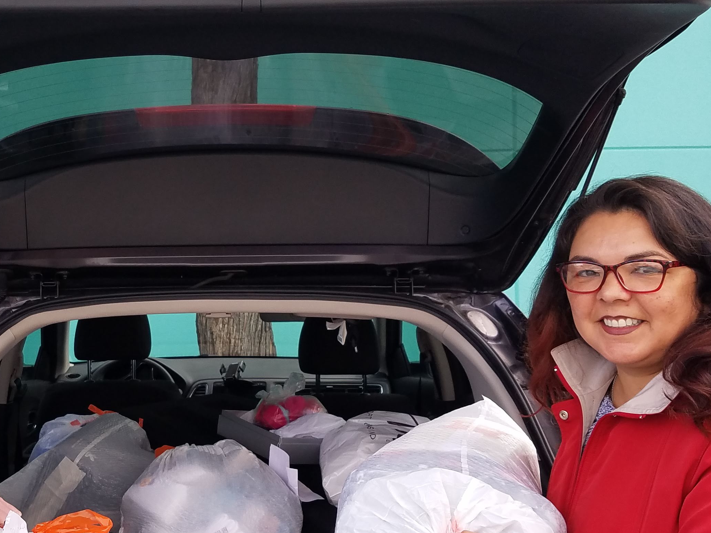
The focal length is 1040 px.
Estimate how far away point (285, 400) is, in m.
2.528
